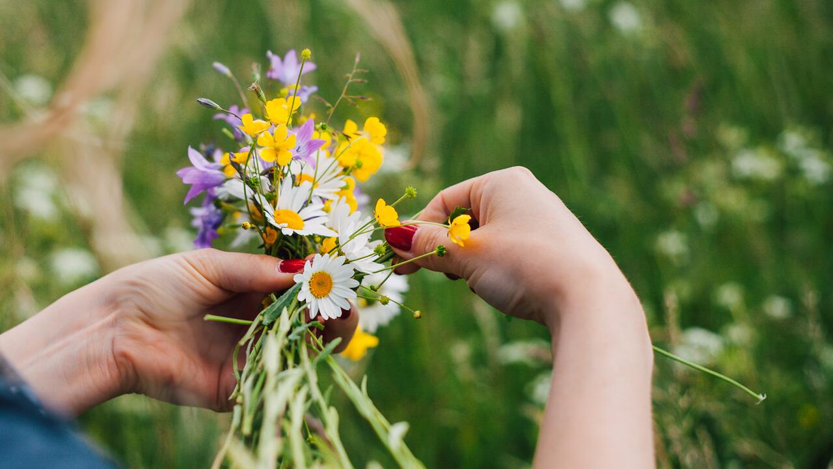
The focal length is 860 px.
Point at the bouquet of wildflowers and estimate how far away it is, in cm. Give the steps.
Location: (332, 249)
Edges: (282, 58), (327, 466)
Size in pixels = sqrt((327 - 282)^2 + (466 - 58)^2) = 410 px
Actual size: about 25.1 cm
Depth = focal length * actual size / size in pixels = 860 * 25.1 / 410 = 52.6 cm
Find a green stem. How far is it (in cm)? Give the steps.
Location: (710, 372)
Edges: (651, 346), (765, 398)
Size in pixels = sqrt((765 - 651)^2 + (398 - 346)^2) = 125 px
Actual size: about 7.2 cm
Depth = focal length * actual size / size in pixels = 860 * 7.2 / 125 = 49.5 cm
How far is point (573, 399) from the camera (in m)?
0.452
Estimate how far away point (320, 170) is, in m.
0.558
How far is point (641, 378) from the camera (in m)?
0.461
